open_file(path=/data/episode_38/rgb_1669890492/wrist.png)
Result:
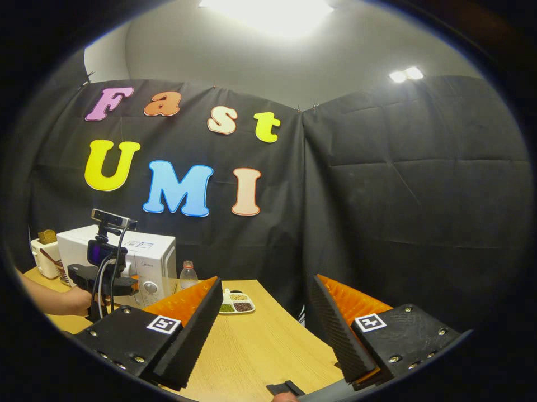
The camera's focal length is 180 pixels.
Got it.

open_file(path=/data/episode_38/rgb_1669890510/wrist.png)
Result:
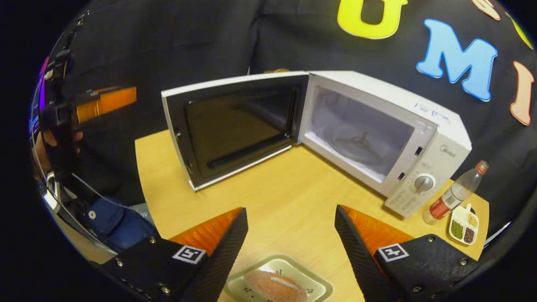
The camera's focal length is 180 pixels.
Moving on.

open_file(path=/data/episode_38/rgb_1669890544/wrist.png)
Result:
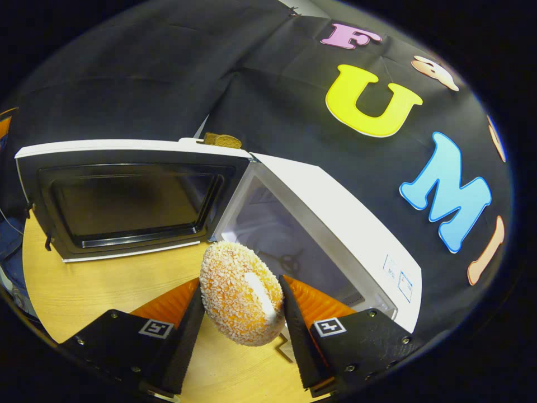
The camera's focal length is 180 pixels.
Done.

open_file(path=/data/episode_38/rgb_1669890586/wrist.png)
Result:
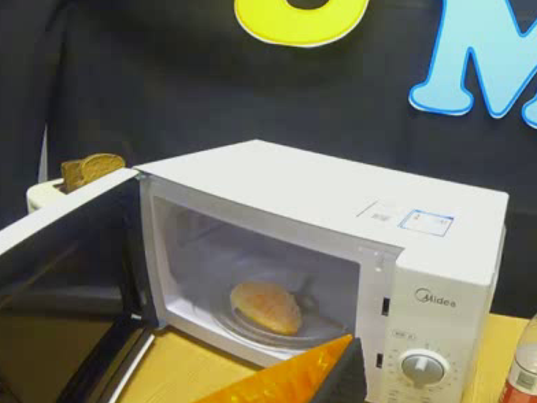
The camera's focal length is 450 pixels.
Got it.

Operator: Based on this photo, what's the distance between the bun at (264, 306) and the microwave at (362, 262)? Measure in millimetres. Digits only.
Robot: 226
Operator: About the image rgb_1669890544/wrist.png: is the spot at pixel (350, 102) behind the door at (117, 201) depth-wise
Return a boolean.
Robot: true
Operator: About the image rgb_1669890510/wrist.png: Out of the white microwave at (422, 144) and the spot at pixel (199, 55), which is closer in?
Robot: white microwave at (422, 144)
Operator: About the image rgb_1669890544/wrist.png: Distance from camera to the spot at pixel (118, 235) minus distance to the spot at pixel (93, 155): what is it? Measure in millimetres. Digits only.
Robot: 105
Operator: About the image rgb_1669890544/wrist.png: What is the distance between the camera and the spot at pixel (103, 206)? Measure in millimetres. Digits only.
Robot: 171
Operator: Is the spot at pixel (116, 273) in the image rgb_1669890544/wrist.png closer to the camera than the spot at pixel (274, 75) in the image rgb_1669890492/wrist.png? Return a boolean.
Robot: true
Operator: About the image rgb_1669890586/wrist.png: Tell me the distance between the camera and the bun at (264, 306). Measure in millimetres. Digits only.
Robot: 556
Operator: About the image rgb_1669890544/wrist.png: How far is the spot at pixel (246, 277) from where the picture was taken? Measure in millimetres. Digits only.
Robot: 110
